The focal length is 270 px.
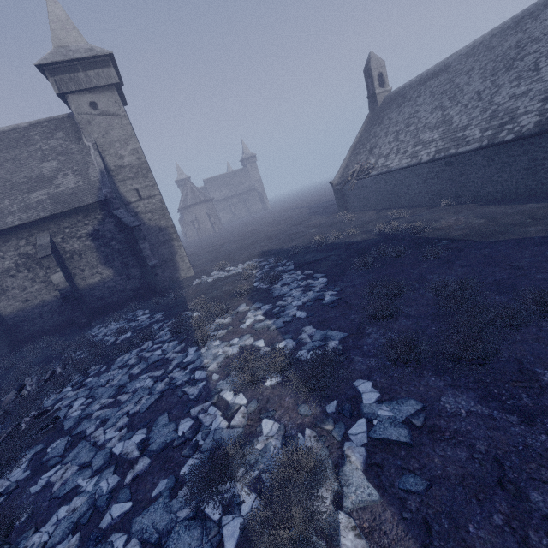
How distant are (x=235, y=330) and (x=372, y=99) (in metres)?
27.6

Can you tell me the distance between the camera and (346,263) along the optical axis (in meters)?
12.7

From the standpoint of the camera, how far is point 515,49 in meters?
15.0

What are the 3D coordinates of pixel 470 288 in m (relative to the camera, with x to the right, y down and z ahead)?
(5.12, 0.39, 7.14)

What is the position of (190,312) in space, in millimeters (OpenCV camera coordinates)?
(-3751, 1751, 12312)

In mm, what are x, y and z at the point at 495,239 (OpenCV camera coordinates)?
(8028, -1258, 9938)

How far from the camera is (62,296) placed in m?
16.2

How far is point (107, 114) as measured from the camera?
60.2 ft

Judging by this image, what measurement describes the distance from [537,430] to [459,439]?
3.18 feet

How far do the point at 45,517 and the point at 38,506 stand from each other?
18.2 inches

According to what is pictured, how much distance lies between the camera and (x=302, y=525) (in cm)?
334

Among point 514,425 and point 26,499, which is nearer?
point 514,425

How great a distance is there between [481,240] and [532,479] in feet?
30.3

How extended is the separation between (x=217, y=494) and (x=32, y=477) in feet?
16.3

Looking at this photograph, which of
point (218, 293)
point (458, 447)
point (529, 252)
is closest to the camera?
point (458, 447)

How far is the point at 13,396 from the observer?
9281 millimetres

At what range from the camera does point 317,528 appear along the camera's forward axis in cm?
321

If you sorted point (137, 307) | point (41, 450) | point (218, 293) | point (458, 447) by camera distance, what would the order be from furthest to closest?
point (137, 307) → point (218, 293) → point (41, 450) → point (458, 447)

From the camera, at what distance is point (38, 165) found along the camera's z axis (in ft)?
56.7

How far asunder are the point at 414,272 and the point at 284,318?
4.78 metres

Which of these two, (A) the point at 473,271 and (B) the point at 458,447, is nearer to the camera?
(B) the point at 458,447

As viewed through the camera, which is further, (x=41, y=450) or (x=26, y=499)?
(x=41, y=450)

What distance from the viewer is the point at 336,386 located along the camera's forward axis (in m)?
5.41
